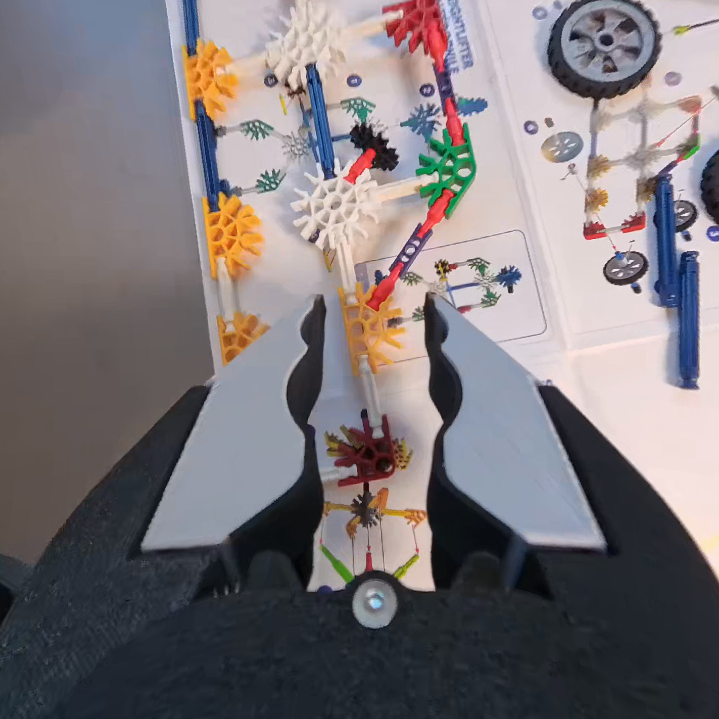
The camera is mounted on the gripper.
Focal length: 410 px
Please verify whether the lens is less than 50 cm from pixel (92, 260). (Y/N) Y
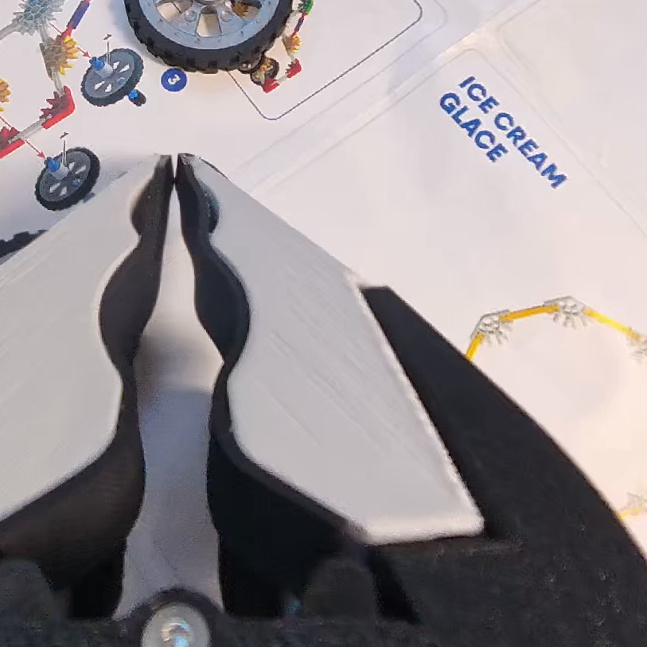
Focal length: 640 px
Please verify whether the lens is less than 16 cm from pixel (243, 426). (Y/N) Y
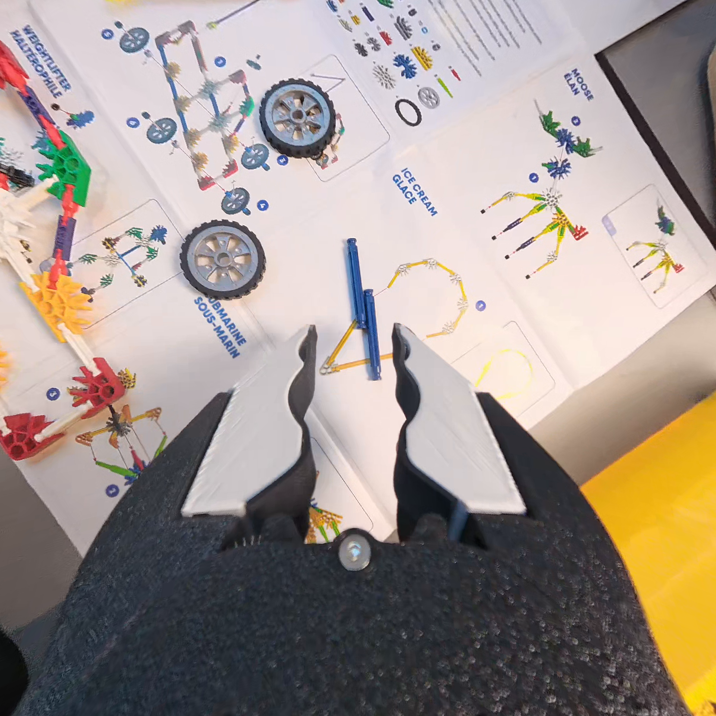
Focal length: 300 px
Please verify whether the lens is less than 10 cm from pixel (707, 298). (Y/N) N
